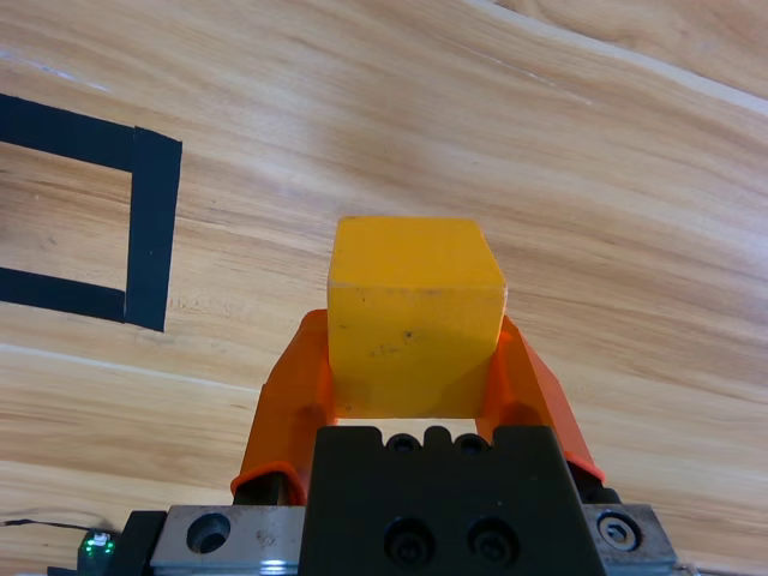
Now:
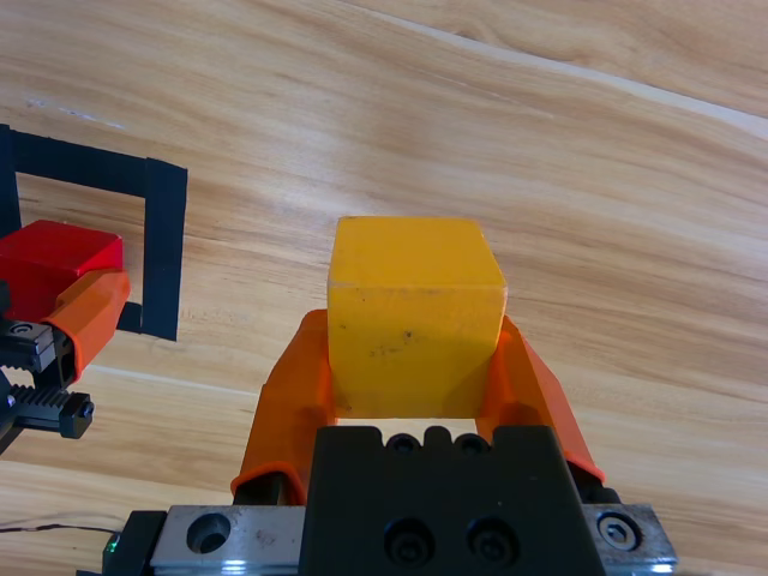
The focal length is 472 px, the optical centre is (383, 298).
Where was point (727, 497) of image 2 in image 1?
[718, 493]
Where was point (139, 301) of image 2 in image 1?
[123, 288]
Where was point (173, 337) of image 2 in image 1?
[160, 328]
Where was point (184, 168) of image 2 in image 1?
[178, 141]
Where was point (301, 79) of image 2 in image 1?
[318, 45]
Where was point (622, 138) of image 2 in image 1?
[659, 130]
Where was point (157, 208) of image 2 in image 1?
[146, 184]
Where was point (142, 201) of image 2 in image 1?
[128, 175]
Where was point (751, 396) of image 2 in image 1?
[754, 398]
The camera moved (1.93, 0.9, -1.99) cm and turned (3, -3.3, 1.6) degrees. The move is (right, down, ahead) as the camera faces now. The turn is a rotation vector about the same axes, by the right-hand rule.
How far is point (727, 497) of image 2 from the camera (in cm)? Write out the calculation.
Match in image 1: (718, 493)
Lens distortion: small
With the camera's turn undone = (718, 493) rotated by (-3, 3.3, -1.6) degrees = (776, 522)
Parallax in x = 776 − 727 = 49 px
Pixels from centre = 776 − 383 = 393 px
Depth = (focal length × move right − pixels from centre × move ahead) / parallax = (472 × 1.93 − 393 × (-1.99)) / 49 = (910.96 − (-782.07)) / 49 = 1693.03 / 49 = 34.6 cm
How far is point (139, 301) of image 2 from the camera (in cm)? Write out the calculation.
Match in image 1: (123, 288)
Lens distortion: small
With the camera's turn undone = (123, 288) rotated by (-3, 3.3, -1.6) degrees = (157, 319)
Parallax in x = 157 − 139 = 18 px
Pixels from centre = 157 − 383 = -226 px
Depth = (focal length × move right − pixels from centre × move ahead) / parallax = (472 × 1.93 − (-226) × (-1.99)) / 18 = (910.96 − 449.74) / 18 = 461.22 / 18 = 25.6 cm
